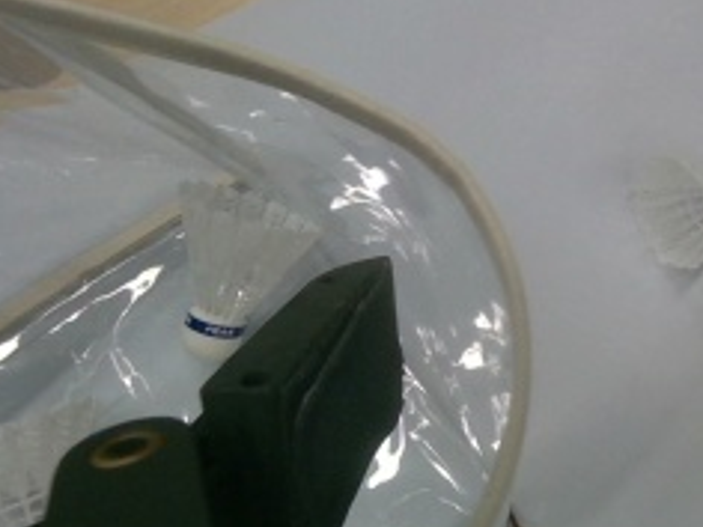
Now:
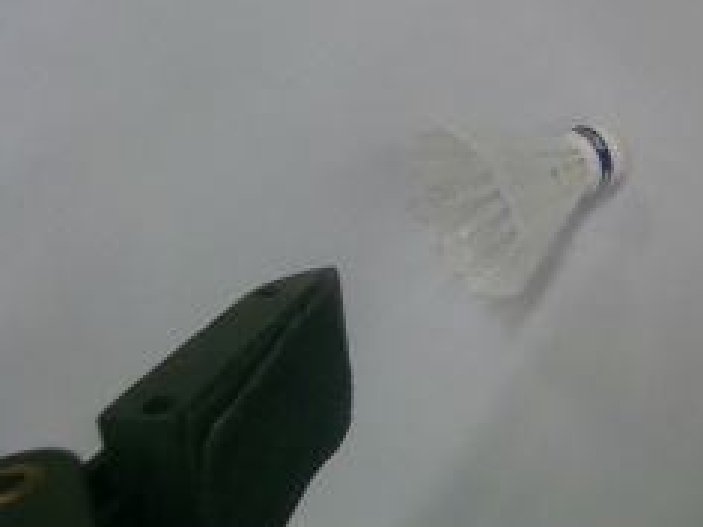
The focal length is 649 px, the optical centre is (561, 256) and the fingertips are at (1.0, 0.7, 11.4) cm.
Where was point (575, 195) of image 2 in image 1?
out of view
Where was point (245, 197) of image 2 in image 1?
[525, 176]
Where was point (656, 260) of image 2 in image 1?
out of view
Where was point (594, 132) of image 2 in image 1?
out of view
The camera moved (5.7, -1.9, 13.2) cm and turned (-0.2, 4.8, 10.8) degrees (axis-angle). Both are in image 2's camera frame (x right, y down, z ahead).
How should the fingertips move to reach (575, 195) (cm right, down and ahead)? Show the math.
In image 1: out of view, so can't triangulate
Estimated depth: about 23.7 cm
Right of the camera = (x - centre x) * depth / focal length = (575 - 561) * 23.7 / 649 = 0.5 cm
Down from the camera = (y - centre y) * depth / focal length = (195 - 256) * 23.7 / 649 = -2.2 cm
From the fingertips = (right, down, depth) - fingertips = (0.5, -2.2, 23.7) - (1.0, 0.7, 11.4) = (-0.5, -2.9, 12.3) cm
Between the fingers? no
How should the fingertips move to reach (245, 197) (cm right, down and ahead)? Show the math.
In image 1: (525, 176)
Lens distortion: small
Without the rotation = (525, 176) rotated by (0.2, -4.8, -10.8) degrees = (456, 186)
Disparity in x = 456 - 245 = 211 px
Pixels from centre = 456 - 561 = -105 px
Depth = (focal length * move right - pixels from centre * move ahead) / disparity = (649 * 5.7 - (-105) * 13.2) / 211 = (3699.3 - (-1386)) / 211 = 5085.3 / 211 = 24.1 cm
Right of the camera = (x - centre x) * depth / focal length = (245 - 561) * 24.1 / 649 = -11.7 cm
Down from the camera = (y - centre y) * depth / focal length = (197 - 256) * 24.1 / 649 = -2.2 cm
From the fingertips = (right, down, depth) - fingertips = (-11.7, -2.2, 24.1) - (1.0, 0.7, 11.4) = (-12.7, -2.9, 12.7) cm
Between the fingers? no
